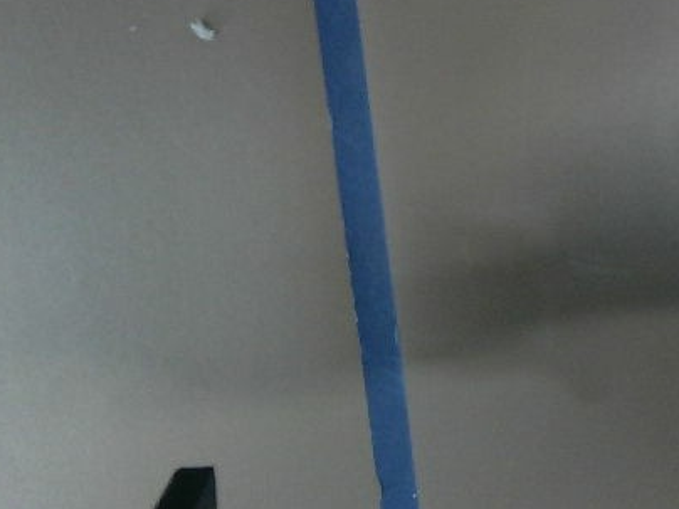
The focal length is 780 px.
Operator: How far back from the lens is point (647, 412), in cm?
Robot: 19.0 cm.
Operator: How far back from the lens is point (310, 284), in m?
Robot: 0.193 m.
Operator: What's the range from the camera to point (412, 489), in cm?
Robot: 20.3 cm.
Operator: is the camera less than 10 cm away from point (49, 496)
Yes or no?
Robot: No.
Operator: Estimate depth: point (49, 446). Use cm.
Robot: 21.3 cm.
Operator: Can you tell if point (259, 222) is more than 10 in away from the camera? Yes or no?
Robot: No.
